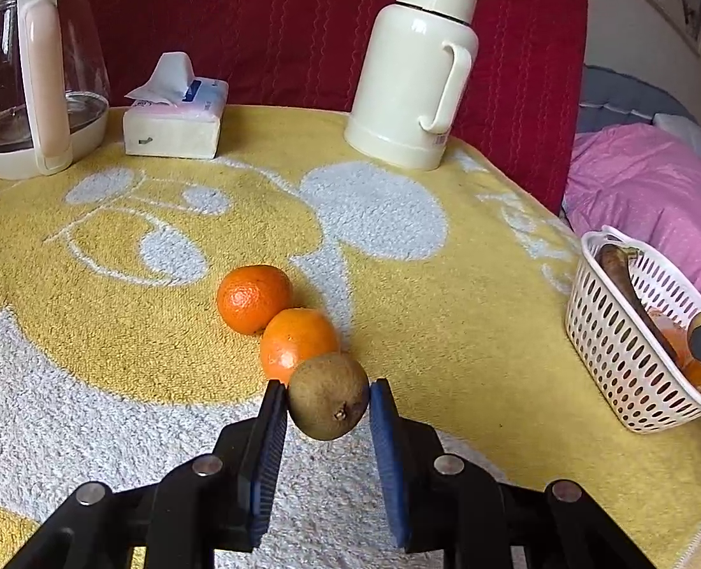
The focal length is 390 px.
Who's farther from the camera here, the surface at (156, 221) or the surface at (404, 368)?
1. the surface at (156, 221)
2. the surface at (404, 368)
1
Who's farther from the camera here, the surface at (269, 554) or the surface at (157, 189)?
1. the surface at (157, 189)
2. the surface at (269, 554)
1
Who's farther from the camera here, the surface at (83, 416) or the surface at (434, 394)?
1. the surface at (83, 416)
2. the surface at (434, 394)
2
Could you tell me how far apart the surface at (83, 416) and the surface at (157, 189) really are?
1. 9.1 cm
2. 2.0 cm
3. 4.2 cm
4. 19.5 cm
4
